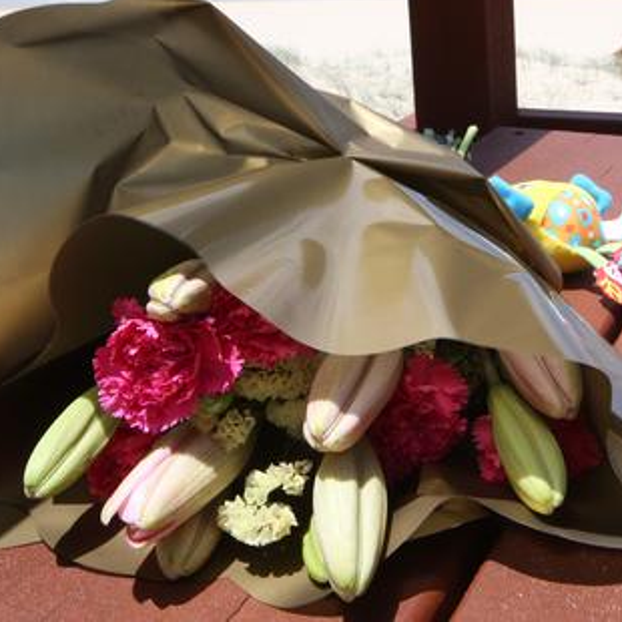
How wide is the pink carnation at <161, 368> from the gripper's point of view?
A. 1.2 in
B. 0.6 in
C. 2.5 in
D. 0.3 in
C
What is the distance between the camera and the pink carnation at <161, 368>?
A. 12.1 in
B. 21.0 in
B
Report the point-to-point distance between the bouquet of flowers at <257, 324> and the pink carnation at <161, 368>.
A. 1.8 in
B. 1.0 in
A
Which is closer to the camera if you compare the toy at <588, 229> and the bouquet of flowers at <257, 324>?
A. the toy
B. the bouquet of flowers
B
